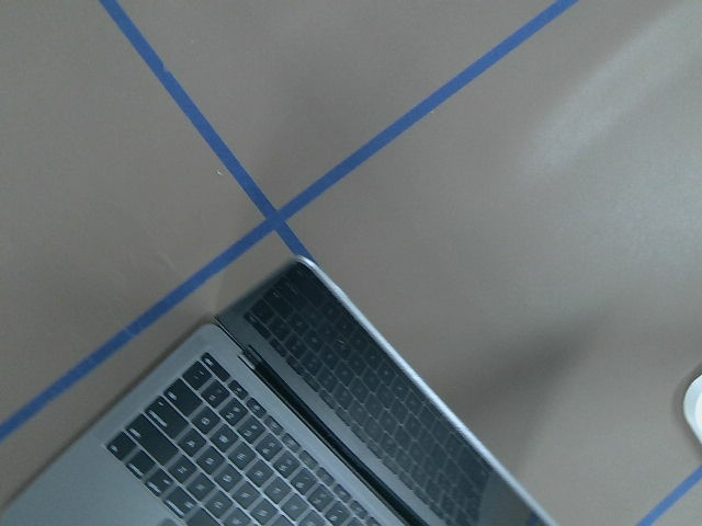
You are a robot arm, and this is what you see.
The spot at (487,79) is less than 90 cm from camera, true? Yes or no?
yes

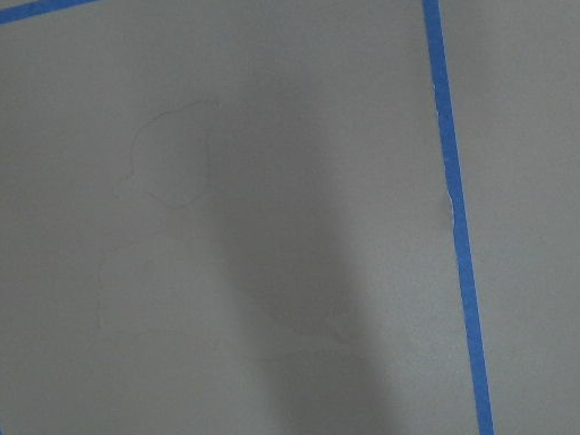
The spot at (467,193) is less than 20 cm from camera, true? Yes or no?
no

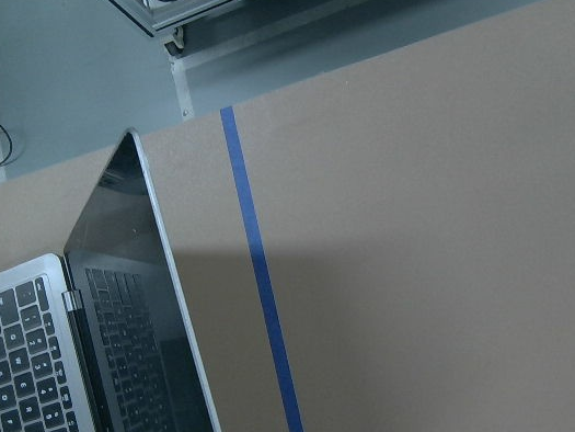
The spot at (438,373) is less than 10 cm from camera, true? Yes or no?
no

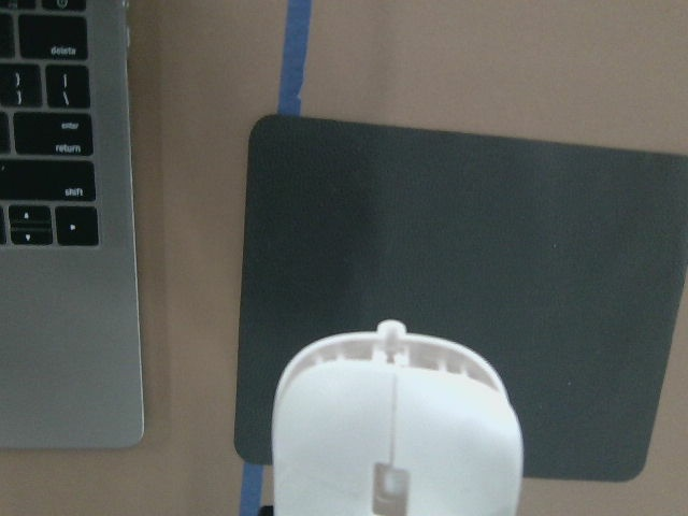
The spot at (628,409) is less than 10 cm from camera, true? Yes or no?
no

